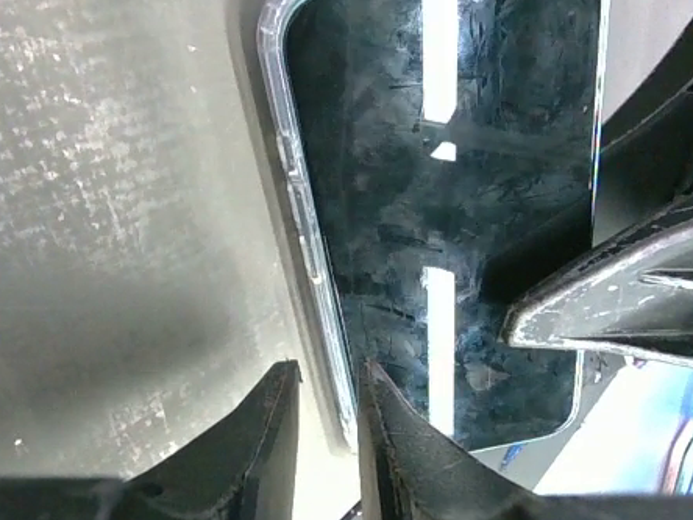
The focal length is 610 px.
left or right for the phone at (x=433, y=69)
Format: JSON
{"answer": "right"}
